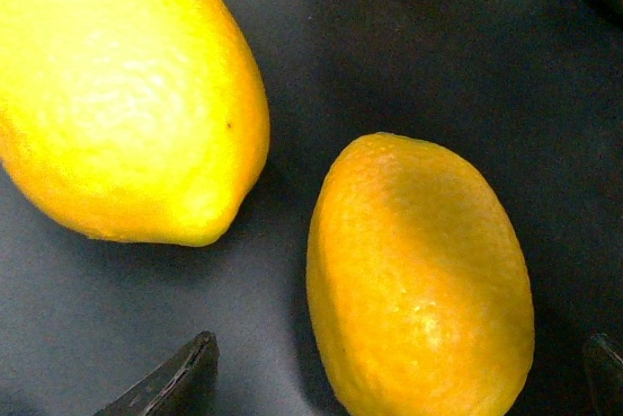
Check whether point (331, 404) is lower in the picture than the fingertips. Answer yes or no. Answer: Yes
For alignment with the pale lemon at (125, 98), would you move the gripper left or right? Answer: Left
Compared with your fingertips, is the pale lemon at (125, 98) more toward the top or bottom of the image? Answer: Top
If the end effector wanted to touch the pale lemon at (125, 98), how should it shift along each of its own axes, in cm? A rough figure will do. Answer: 5 cm to the left / 5 cm up / 1 cm forward
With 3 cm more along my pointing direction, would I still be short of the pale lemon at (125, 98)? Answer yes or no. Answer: No
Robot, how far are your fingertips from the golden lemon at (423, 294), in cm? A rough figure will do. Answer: 2 cm
